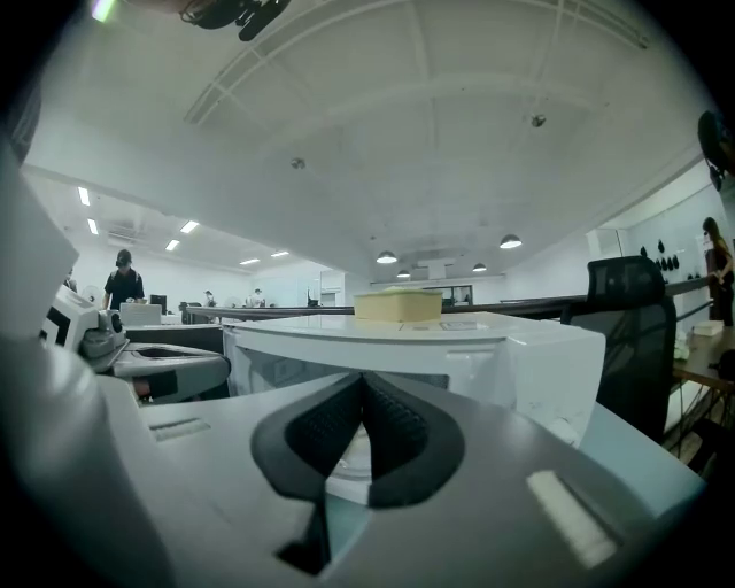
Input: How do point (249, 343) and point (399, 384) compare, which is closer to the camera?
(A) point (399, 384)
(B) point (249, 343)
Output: A
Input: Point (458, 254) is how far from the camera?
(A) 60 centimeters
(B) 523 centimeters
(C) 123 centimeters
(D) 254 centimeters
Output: B
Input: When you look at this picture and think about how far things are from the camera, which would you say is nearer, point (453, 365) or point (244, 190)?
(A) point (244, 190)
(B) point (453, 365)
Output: B
